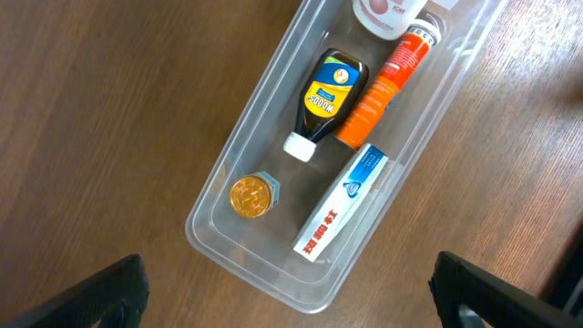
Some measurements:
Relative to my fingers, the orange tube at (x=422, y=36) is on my right.
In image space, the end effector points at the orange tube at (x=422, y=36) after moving up.
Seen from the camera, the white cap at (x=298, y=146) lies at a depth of 0.296 m.
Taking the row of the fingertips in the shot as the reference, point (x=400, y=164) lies above it.
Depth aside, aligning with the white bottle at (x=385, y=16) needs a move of 0.087 m right and 0.075 m up.
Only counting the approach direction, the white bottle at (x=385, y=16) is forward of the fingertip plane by 0.237 m.
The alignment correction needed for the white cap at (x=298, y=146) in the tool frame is 0.005 m right and 0.042 m down.
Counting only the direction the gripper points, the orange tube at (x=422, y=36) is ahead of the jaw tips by 0.234 m.
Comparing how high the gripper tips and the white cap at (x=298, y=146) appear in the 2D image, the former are lower.
